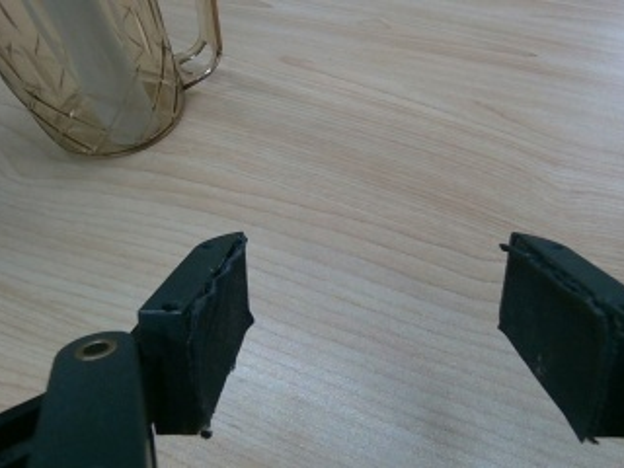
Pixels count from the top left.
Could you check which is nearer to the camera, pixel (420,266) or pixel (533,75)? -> Pixel (420,266)
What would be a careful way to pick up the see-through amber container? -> gently, by its handle
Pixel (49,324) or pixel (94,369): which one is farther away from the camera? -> Pixel (49,324)
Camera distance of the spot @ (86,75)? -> 182 millimetres
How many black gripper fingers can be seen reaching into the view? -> two gripper fingers
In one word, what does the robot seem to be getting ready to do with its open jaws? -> grasping
